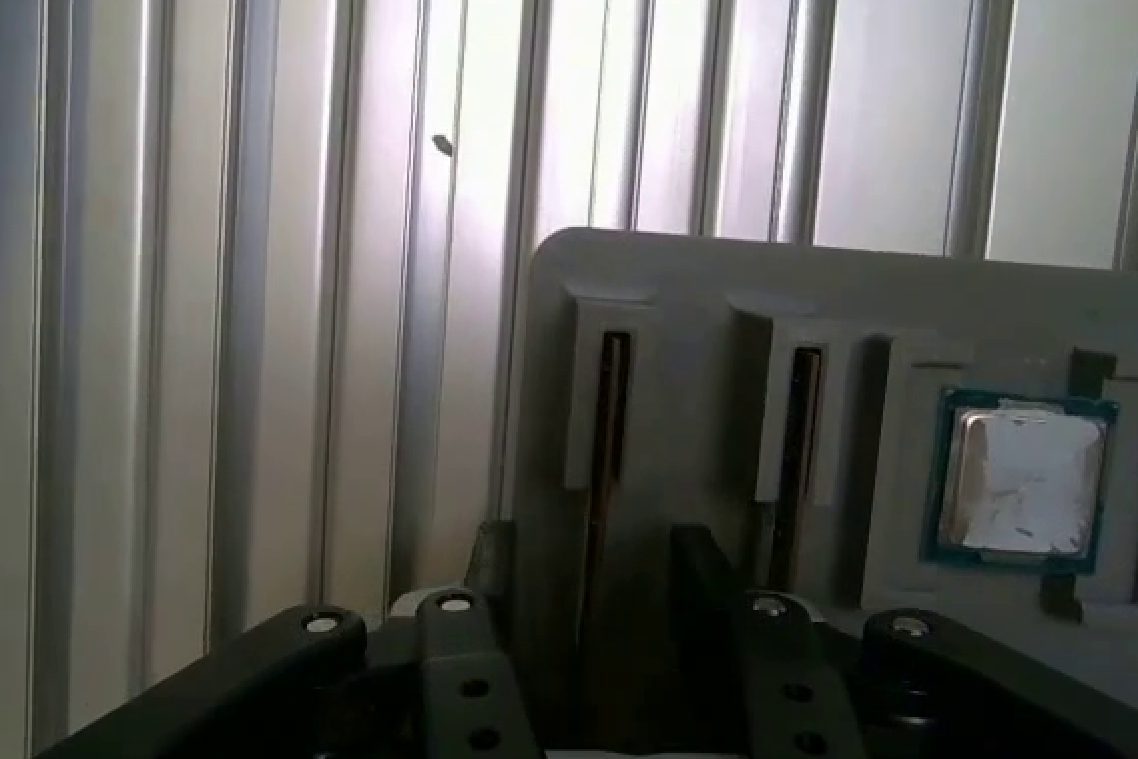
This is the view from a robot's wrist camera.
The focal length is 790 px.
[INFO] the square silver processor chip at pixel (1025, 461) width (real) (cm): 3.2
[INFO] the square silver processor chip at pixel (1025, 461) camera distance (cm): 15.7
